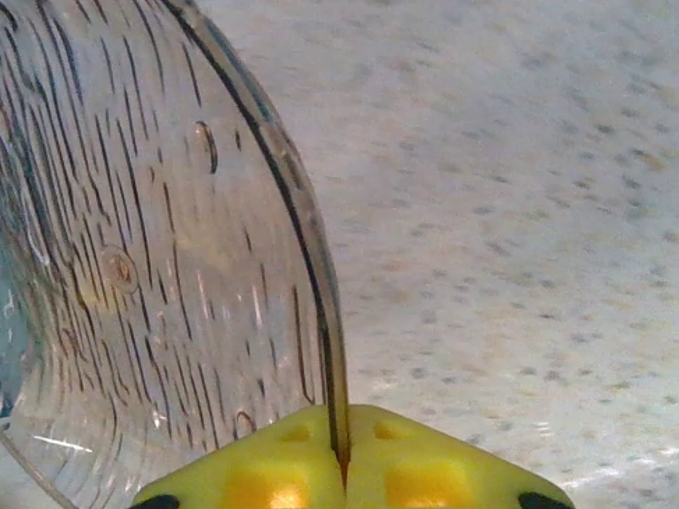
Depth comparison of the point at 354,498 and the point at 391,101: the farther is the point at 391,101.
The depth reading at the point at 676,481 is 134 millimetres.
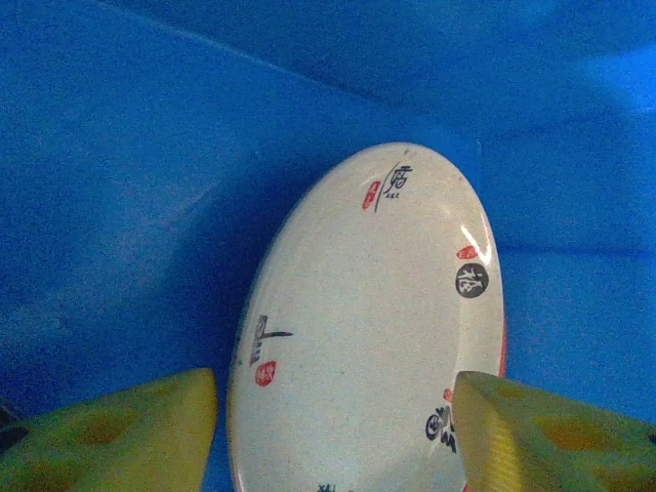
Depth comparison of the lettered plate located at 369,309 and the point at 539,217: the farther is the point at 539,217.
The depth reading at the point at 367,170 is 125 millimetres.
